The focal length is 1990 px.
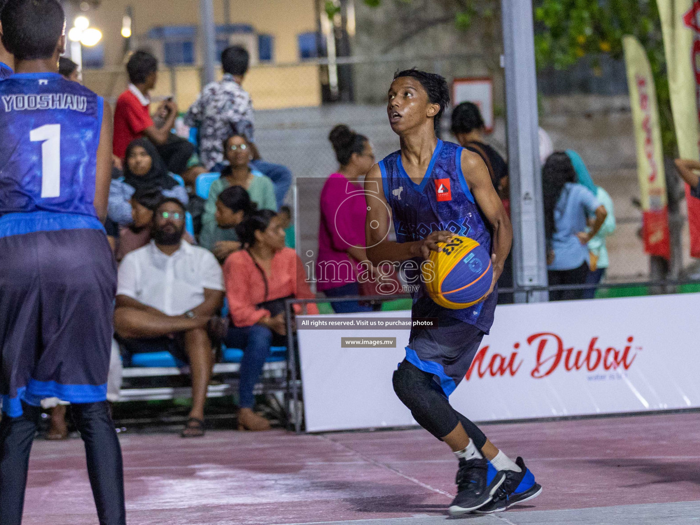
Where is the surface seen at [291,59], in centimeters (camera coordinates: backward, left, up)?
(-4123, 122, 419)

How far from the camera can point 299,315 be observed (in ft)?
52.8

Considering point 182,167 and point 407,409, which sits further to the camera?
point 182,167

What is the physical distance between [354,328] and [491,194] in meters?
6.52

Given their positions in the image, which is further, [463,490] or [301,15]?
[301,15]

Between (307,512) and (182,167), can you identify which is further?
(182,167)

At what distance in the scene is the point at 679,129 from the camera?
854 inches

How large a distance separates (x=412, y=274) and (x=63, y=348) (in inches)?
232

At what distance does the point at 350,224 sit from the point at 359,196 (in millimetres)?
283

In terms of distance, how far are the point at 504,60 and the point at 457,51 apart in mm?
20142

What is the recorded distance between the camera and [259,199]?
18977mm

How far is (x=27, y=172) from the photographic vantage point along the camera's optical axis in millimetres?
7249

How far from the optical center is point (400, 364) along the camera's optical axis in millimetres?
9569

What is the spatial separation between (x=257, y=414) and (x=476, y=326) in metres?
7.67

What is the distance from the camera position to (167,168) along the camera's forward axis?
69.4 ft

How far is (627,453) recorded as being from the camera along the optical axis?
1308 cm

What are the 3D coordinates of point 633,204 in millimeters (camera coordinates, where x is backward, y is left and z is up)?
(-34084, -4854, 996)

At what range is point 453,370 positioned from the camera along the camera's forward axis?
961 centimetres

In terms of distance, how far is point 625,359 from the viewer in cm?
1634

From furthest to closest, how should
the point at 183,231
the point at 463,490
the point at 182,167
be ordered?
the point at 182,167 → the point at 183,231 → the point at 463,490

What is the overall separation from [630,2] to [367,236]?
2543 cm

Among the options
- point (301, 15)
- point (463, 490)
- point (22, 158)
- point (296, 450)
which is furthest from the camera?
point (301, 15)

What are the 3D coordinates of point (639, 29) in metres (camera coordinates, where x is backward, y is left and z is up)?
(-34.43, -5.01, 4.03)
